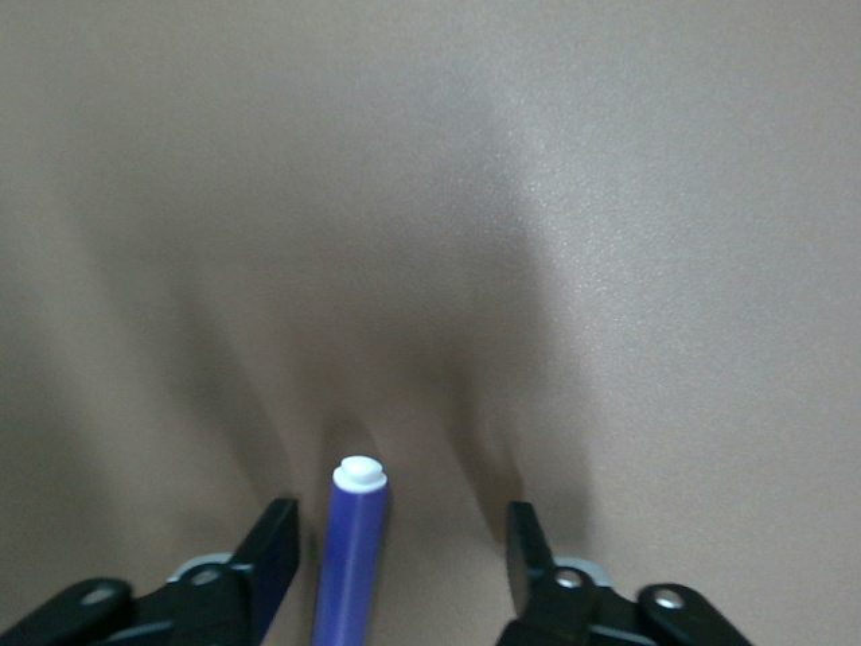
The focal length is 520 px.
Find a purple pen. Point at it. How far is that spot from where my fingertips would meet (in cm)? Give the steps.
Where the fingertips would meet: at (402, 526), depth ~ 16.4 cm
Purple pen: at (357, 504), depth ~ 14.5 cm
Ahead = object depth - fingertip depth = 14.5 - 16.4 = -1.9 cm
Right of the fingertips ~ -1.1 cm
Down from the fingertips ~ -1.4 cm
Straight-line distance = sqrt(ahead**2 + right**2 + down**2) = sqrt((-1.9)**2 + (-1.1)**2 + (-1.4)**2) = 2.6 cm
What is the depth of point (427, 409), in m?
0.150
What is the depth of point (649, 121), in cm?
13.5
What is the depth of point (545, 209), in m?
0.140
